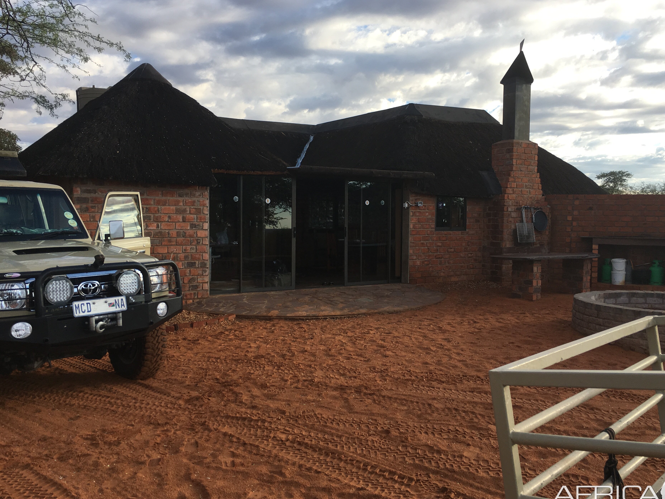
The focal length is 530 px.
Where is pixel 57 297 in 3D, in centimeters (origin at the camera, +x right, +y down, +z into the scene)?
(-217, 38, 416)

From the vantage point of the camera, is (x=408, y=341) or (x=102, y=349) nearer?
(x=102, y=349)

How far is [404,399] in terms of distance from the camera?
493 centimetres

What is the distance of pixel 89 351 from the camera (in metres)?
4.74

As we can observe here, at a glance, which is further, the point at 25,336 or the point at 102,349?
the point at 102,349

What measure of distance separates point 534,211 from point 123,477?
12.2 meters

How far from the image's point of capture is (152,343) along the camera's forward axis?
522cm

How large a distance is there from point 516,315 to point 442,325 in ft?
6.06

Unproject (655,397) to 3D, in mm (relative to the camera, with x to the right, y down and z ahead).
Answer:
(1533, 704, 2491)

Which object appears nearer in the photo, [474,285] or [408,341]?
[408,341]

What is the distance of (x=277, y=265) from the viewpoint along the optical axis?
1115 centimetres

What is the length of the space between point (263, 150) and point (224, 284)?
291cm

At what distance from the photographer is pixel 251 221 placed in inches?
416

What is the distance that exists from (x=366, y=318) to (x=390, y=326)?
0.78 meters

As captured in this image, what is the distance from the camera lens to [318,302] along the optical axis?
995cm

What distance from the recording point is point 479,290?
1245cm

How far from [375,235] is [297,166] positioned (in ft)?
10.3

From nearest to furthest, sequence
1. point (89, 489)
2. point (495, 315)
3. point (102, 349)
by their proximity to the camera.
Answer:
point (89, 489) < point (102, 349) < point (495, 315)

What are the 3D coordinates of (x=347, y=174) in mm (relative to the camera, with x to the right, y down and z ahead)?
(311, -1598, 11242)

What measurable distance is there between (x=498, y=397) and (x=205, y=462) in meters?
2.50

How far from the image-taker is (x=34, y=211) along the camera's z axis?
17.9ft

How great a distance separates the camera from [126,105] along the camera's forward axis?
1002cm

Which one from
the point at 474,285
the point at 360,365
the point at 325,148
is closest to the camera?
the point at 360,365
